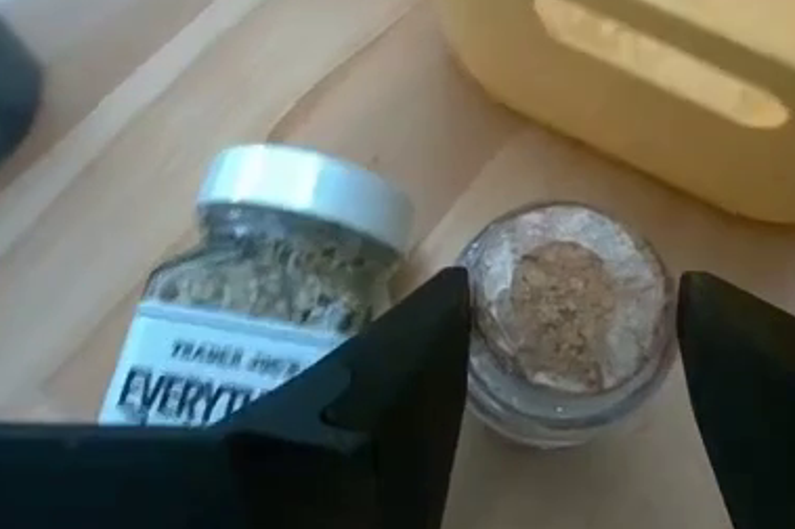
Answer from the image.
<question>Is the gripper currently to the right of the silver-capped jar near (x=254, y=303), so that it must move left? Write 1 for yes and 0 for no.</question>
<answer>1</answer>
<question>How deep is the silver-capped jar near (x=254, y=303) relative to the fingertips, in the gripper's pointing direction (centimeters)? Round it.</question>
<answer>Approx. 1 centimeter.</answer>
